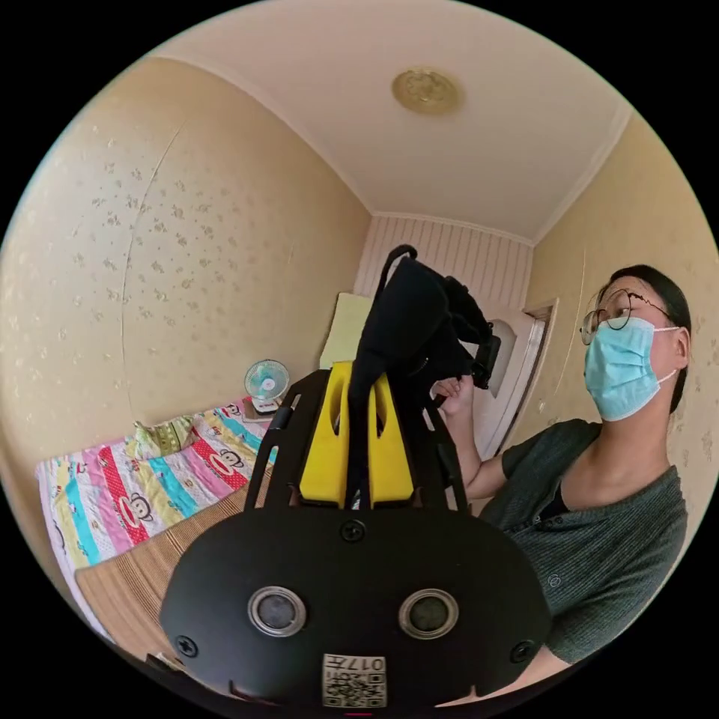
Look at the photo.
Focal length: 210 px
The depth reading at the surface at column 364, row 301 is 2.22 m.
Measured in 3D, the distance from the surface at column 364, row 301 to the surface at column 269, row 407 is 1.43 m.
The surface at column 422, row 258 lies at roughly 2.19 m from the camera.
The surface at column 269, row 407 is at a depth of 1.72 m.
